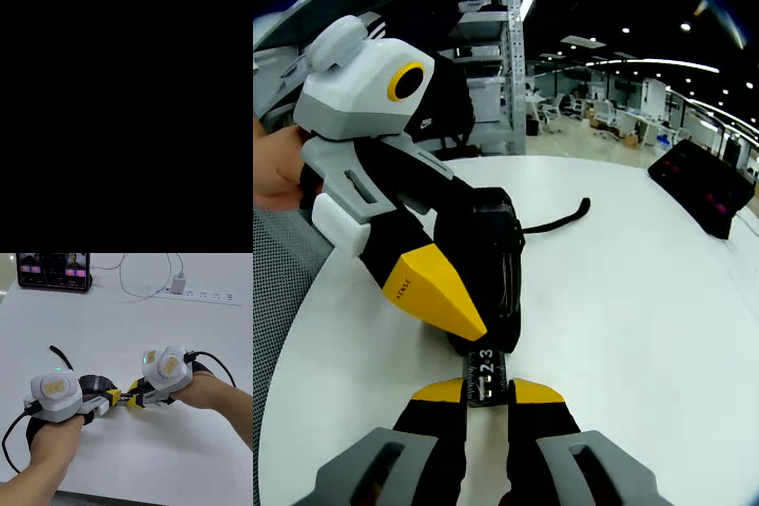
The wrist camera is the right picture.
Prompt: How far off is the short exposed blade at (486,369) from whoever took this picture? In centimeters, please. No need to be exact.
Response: 11

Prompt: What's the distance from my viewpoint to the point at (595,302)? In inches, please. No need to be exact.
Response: 7

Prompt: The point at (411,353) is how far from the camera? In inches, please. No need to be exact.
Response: 5

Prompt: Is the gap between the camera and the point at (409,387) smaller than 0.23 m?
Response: yes

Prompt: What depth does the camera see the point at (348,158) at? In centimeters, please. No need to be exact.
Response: 8

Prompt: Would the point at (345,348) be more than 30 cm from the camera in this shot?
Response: no

